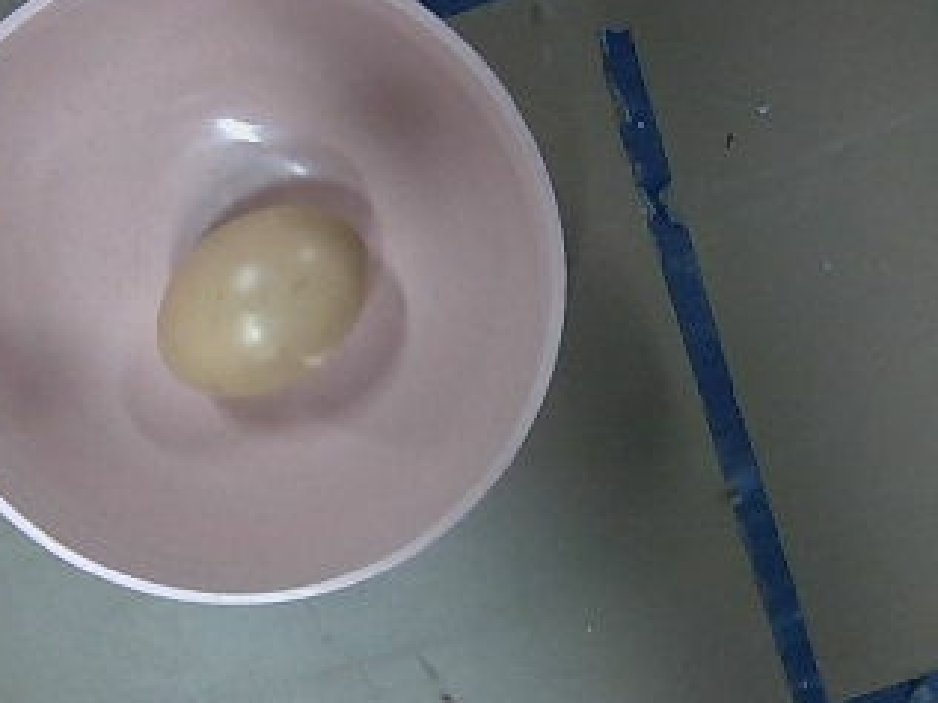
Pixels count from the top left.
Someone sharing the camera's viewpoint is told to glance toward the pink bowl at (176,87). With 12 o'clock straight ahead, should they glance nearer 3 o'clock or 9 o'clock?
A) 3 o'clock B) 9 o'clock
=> B)
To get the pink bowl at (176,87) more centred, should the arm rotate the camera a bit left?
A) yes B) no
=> A)
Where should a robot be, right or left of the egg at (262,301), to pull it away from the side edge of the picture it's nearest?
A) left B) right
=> B)
